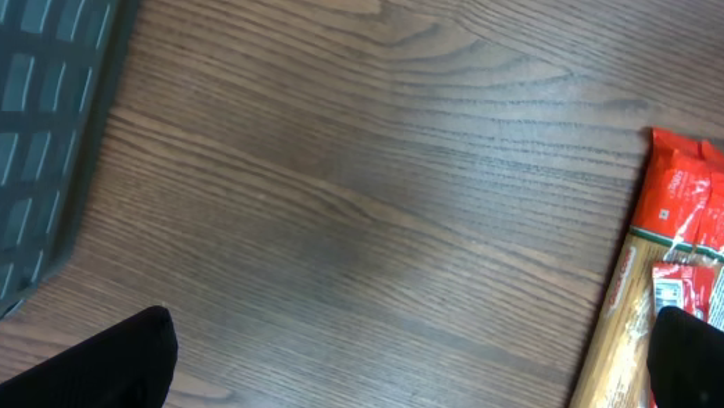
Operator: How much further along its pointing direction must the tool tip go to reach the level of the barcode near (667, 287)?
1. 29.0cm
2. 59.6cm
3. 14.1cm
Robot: 3
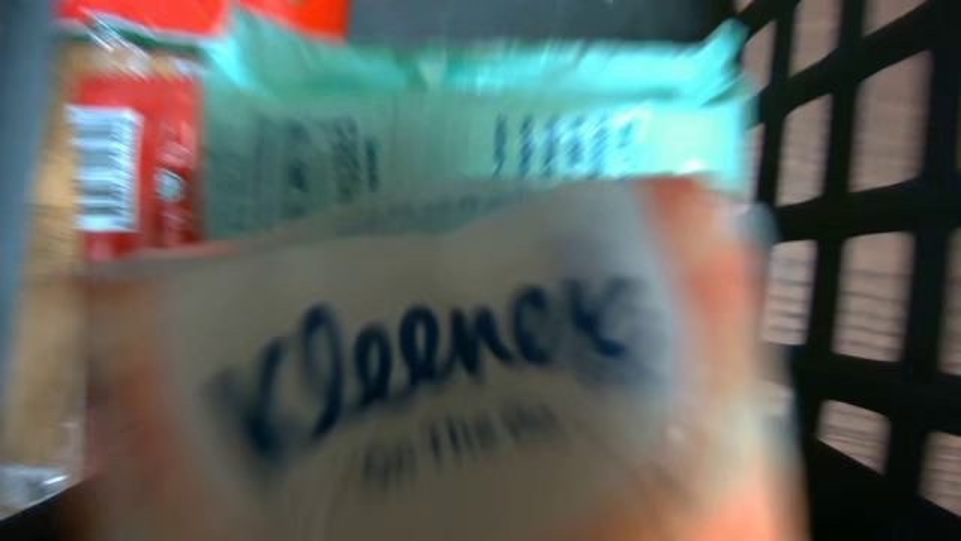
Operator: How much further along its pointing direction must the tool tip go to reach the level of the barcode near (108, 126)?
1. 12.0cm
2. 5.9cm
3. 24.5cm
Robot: 2
